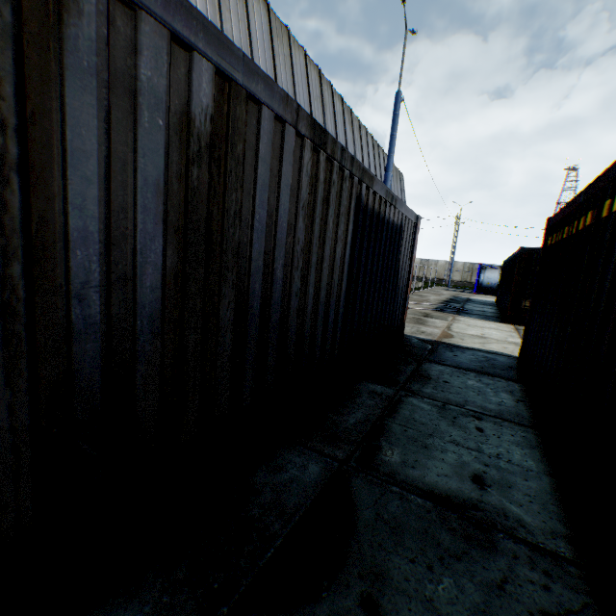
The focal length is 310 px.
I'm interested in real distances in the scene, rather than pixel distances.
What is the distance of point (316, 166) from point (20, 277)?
2486 mm

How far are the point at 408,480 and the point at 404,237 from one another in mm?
4958

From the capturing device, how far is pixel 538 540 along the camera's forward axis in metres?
2.13

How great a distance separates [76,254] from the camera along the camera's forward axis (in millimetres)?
1345

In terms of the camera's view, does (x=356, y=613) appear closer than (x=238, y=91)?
Yes

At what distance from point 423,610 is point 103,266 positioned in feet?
7.84

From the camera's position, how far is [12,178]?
1129 millimetres

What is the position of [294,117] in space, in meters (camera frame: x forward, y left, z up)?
(2.51, 0.11, 1.55)

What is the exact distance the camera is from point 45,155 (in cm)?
122

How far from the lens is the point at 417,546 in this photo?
78.7 inches

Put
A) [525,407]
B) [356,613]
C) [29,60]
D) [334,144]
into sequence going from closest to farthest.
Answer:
1. [29,60]
2. [356,613]
3. [334,144]
4. [525,407]

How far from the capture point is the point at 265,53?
11672 mm

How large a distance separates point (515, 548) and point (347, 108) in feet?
72.6

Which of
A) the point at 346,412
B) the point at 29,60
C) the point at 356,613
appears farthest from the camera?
the point at 346,412

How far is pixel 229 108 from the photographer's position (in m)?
1.95

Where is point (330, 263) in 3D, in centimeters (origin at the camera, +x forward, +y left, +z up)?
(361, -26, 52)

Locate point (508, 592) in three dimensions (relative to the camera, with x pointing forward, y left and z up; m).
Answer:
(1.76, -1.15, -1.63)

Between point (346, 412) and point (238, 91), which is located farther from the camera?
point (346, 412)

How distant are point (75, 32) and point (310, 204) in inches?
79.6

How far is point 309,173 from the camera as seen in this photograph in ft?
9.40

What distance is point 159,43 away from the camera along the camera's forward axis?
4.94 ft

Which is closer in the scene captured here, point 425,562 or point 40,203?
point 40,203

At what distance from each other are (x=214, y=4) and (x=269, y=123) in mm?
11013
